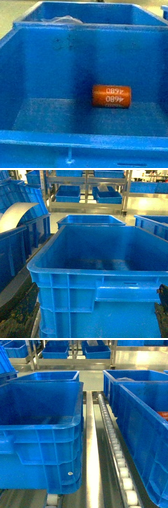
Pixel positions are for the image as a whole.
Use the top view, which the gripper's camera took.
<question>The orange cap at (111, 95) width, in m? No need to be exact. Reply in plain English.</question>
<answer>Around 0.05 m, I'd say.</answer>
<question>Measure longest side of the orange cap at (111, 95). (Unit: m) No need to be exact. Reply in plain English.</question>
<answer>I'd guess 0.08 m.</answer>
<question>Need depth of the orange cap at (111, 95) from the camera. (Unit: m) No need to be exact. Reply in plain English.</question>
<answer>0.58 m from the camera.</answer>
